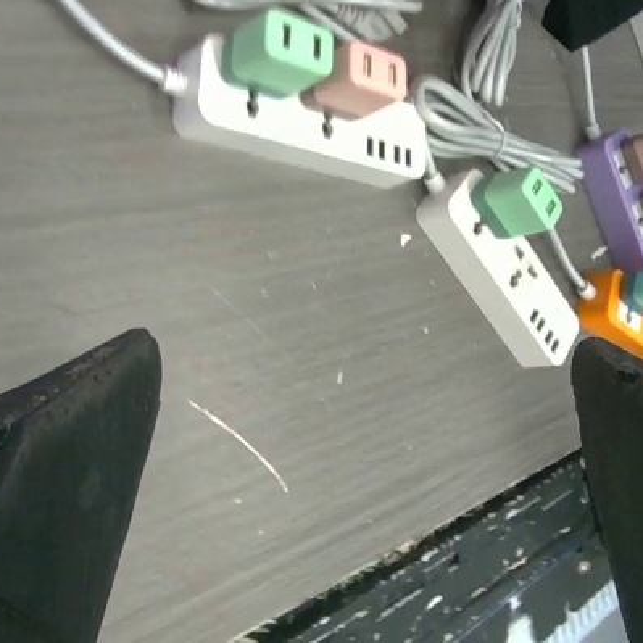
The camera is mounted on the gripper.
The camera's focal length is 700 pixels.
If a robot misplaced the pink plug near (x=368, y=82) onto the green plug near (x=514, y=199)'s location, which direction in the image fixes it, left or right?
left
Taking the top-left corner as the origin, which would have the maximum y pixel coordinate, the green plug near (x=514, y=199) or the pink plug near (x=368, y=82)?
the green plug
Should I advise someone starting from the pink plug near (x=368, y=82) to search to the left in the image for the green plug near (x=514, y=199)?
no
